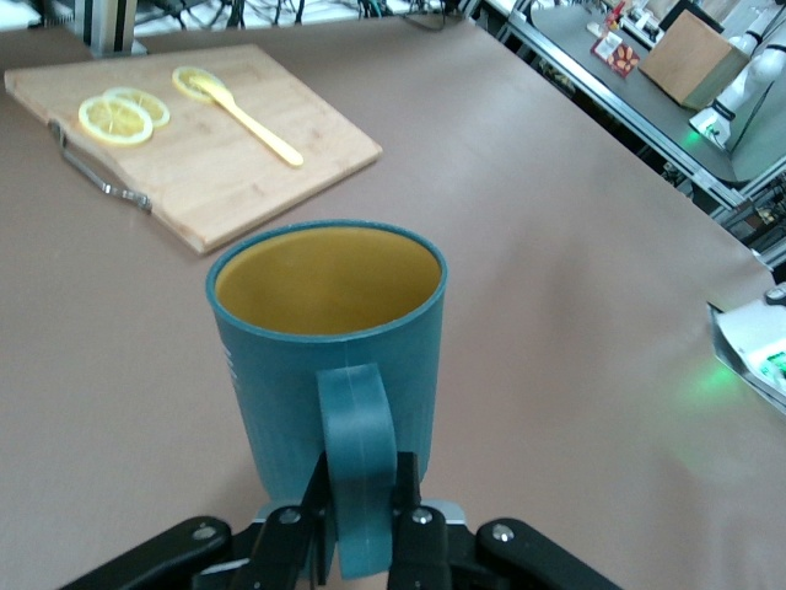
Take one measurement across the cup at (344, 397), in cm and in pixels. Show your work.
True span ≈ 7.0 cm
Opposite edges: (234, 387), (433, 406)
Span in the image = sqrt((433 - 234)^2 + (406 - 387)^2) = 200 px
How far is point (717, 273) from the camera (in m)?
1.101
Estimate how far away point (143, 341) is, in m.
0.349
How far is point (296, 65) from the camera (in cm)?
72.3
